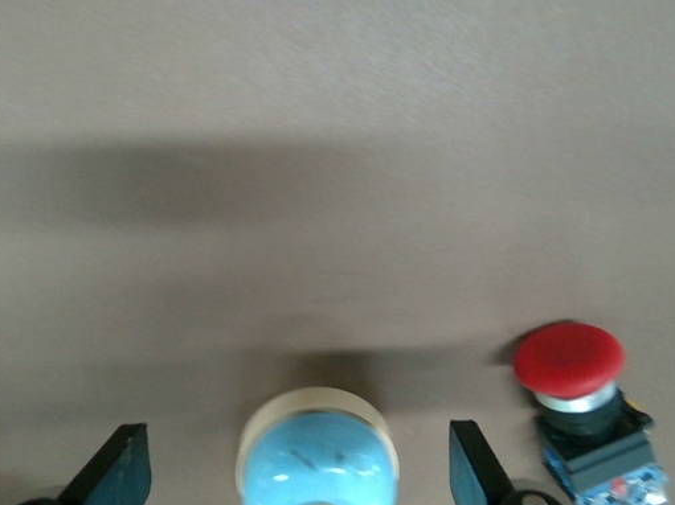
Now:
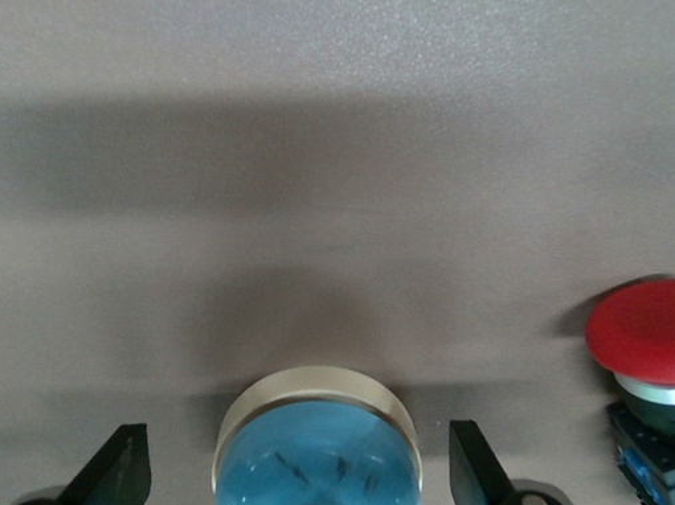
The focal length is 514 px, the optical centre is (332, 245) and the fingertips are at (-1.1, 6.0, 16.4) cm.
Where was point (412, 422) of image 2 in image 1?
[389, 430]
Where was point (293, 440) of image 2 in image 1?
[304, 442]
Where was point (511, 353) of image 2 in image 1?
[462, 378]
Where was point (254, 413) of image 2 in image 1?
[273, 421]
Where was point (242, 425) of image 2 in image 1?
[263, 430]
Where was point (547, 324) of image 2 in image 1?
[487, 356]
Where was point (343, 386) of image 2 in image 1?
[339, 402]
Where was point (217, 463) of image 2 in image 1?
[243, 458]
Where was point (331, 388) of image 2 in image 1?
[331, 403]
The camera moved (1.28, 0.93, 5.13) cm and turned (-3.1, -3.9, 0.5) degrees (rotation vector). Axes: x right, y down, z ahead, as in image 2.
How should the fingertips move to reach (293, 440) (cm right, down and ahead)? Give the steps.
Match in image 1: (304, 442)
Lens distortion: small
Corrected for the turn = (304, 442) rotated by (3.1, 3.9, -0.5) degrees = (341, 411)
Disparity in x = 341 - 293 = 48 px
Pixels from centre = 341 - 332 = 9 px
Depth = (focal length × move right - pixels from centre × move ahead) / disparity = (514 × 1.28 - 9 × 5.13) / 48 = (657.92 - 46.17) / 48 = 611.75 / 48 = 12.7 cm
Right of the camera = (x - centre x) × depth / focal length = (293 - 332) × 12.7 / 514 = -1.0 cm
Down from the camera = (y - centre y) × depth / focal length = (440 - 245) × 12.7 / 514 = 4.8 cm
From the fingertips = (right, down, depth) - fingertips = (-1.0, 4.8, 12.7) - (-1.1, 6.0, 16.4) = (0.1, -1.2, -3.7) cm
Between the fingers? maybe
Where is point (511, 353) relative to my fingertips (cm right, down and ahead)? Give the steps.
Match in image 1: (462, 378)
Lens distortion: small, but the parallax is too slight for a reliable depth
Depth ≈ 15.2 cm
Right of the camera = (x - centre x) × depth / focal length = (511 - 332) × 15.2 / 514 = 5.3 cm
Down from the camera = (y - centre y) × depth / focal length = (353 - 245) × 15.2 / 514 = 3.2 cm
From the fingertips = (right, down, depth) - fingertips = (5.3, 3.2, 15.2) - (-1.1, 6.0, 16.4) = (6.4, -2.8, -1.2) cm
Between the fingers? no
